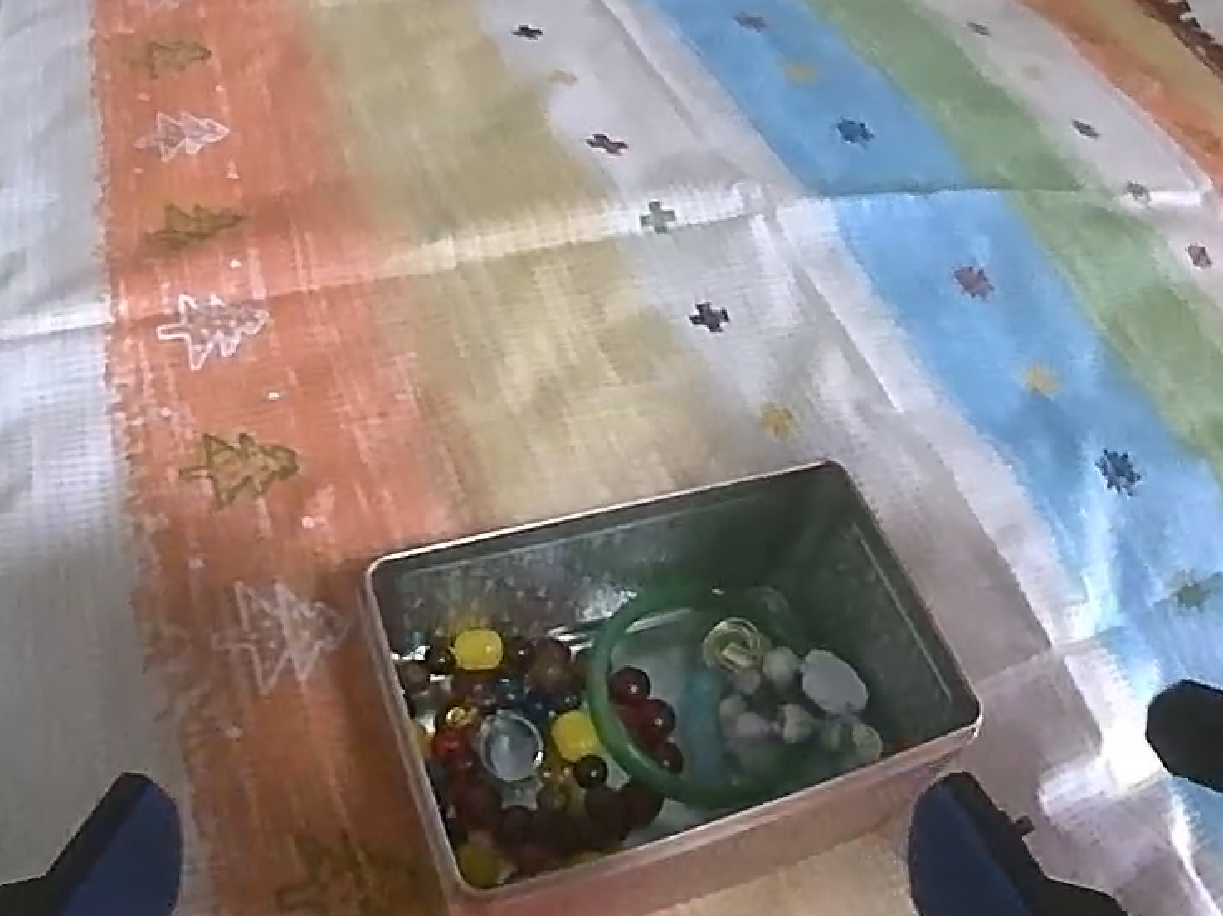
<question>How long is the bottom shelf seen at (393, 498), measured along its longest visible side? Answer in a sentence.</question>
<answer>I can't tell, because I don't see any bottom shelf.</answer>
<question>Work out how far the beads seen at (525, 755) is from the camera's viewpoint. Tell me briefly.</question>
<answer>About 28.8 centimeters.</answer>
<question>Give a pixel on the metal tin, and its distance along the optical axis in cm.</question>
<answer>(877, 573), 27.5 centimeters</answer>
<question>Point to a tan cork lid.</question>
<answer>There isn't a tan cork lid in this view.</answer>
